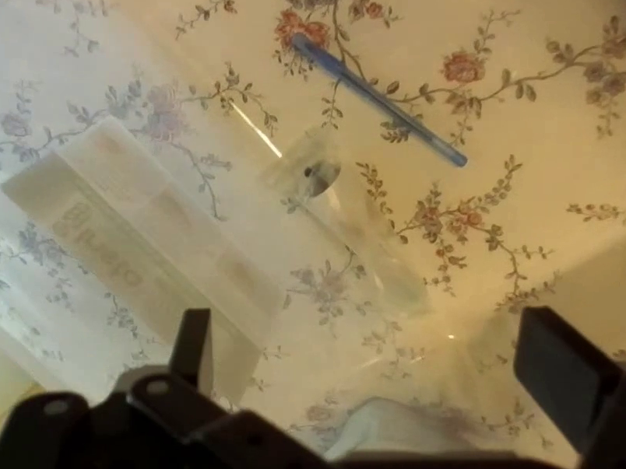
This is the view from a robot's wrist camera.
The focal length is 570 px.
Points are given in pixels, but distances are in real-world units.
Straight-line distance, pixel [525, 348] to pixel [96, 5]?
Looks like 380 mm.
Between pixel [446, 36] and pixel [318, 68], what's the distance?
Estimated: 87 mm.
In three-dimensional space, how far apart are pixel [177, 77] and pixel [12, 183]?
My estimate is 192 mm.
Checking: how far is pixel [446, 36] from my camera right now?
Estimated at 386 mm.
